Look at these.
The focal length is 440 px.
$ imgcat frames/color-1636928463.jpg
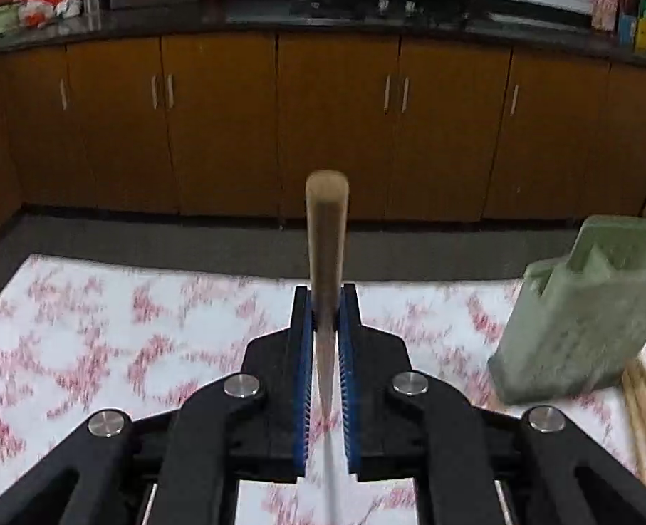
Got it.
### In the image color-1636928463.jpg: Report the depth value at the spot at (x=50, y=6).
143.4 cm, roughly.

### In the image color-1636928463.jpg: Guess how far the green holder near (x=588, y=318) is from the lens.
The camera is 26.2 cm from the green holder near (x=588, y=318).

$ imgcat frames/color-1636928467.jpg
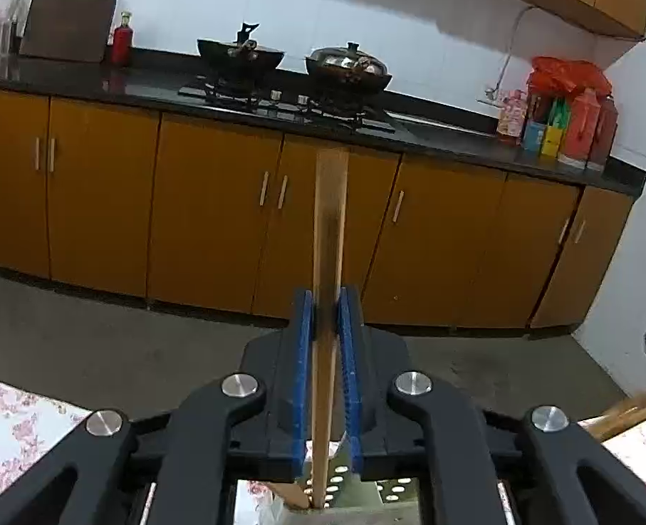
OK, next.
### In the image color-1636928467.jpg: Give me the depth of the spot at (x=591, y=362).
Estimated at 175.3 cm.

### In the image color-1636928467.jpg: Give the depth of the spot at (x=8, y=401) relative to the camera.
That's 33.6 cm.

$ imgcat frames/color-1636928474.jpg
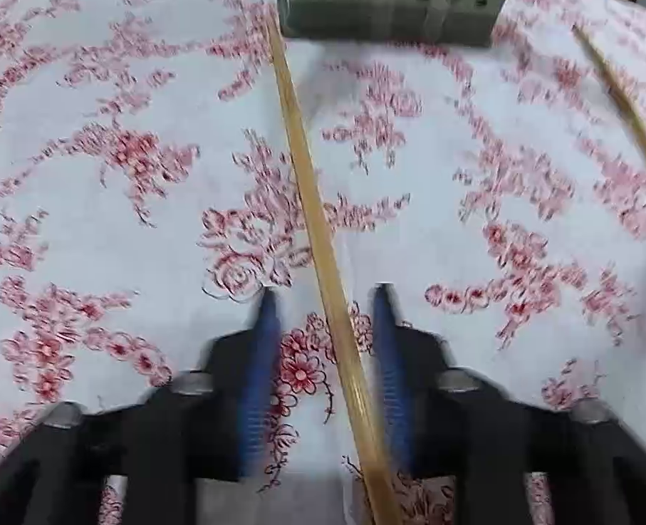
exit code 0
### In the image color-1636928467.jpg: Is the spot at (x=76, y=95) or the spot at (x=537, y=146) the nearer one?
That would be the spot at (x=76, y=95).

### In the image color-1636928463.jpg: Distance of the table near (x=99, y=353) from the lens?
35.2 cm, roughly.

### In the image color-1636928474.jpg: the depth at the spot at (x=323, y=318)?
About 13.9 cm from the camera.

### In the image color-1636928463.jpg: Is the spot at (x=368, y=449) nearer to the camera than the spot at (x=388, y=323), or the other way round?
That's the spot at (x=368, y=449).

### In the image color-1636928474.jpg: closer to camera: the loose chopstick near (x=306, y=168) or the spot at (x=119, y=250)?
The spot at (x=119, y=250) is in front.

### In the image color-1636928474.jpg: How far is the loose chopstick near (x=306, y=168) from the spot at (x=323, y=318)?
That's roughly 5.9 cm.

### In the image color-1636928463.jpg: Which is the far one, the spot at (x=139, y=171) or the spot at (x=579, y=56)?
It's the spot at (x=139, y=171).

